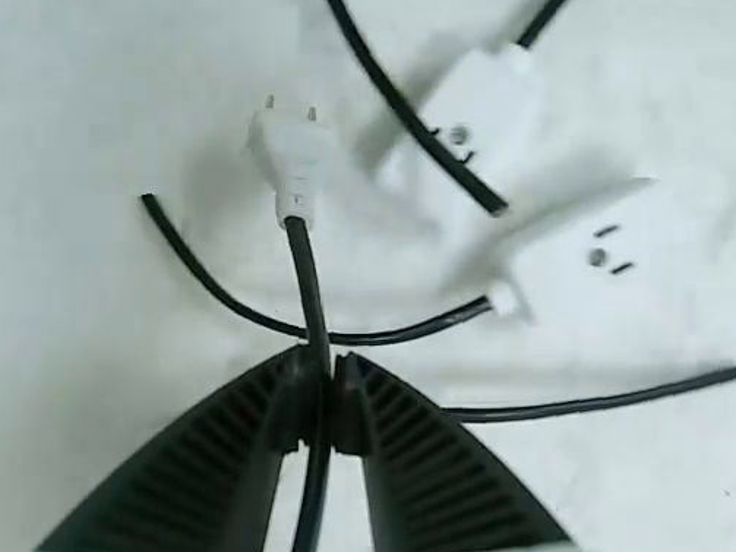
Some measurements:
Relative to the camera, the white socket at pixel (x=593, y=251) sits at a depth of one hundred ninety-seven millimetres.
Relative to the camera, point (x=129, y=451) sits at a depth of two hundred twenty-one millimetres.
Relative to the camera, point (x=366, y=198) sits at a depth of two hundred sixteen millimetres.
Relative to the camera, point (x=461, y=41) sits at a depth of two hundred thirteen millimetres.
Relative to the camera, point (x=94, y=271) sits at a depth of two hundred twenty millimetres.
Relative to the camera, point (x=205, y=180) sits at a depth of two hundred nineteen millimetres.
